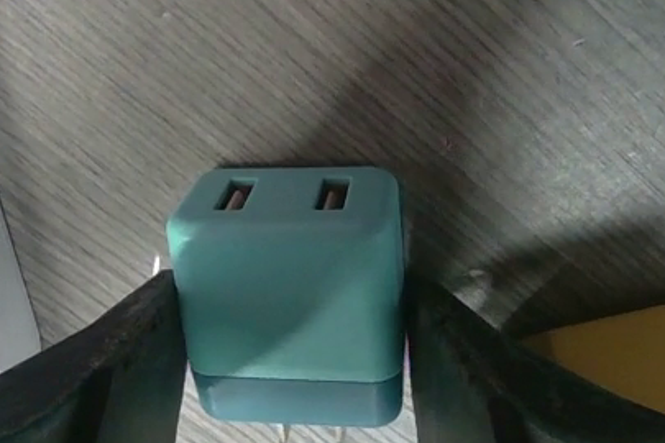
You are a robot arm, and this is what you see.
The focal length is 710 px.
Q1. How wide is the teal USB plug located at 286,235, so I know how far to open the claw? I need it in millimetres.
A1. 39

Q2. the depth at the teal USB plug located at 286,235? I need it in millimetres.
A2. 119

